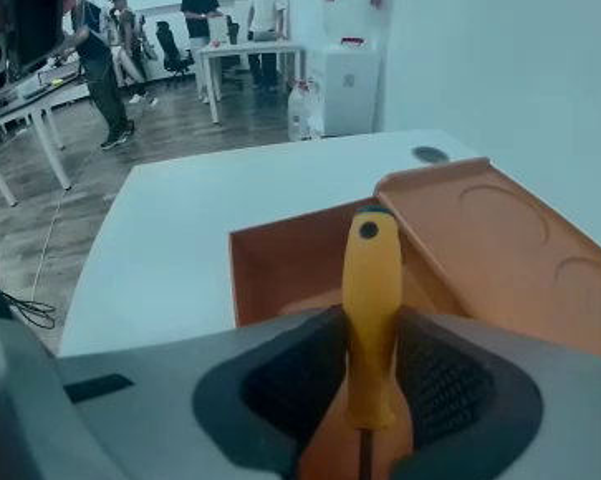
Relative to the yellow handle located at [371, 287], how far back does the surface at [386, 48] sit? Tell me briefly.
About 30.1 in further away.
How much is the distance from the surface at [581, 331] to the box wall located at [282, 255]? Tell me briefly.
Straight line: 9.0 in.
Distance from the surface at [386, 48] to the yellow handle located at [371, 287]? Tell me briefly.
approx 47.6 in
